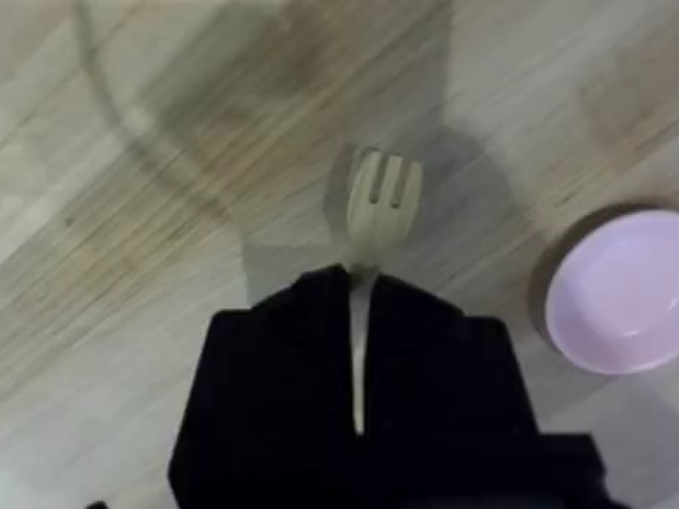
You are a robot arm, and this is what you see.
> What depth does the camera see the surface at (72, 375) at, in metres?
0.246 m from the camera.
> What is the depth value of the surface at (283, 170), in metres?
It's about 0.209 m away.
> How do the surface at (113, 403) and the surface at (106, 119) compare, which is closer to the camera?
the surface at (106, 119)
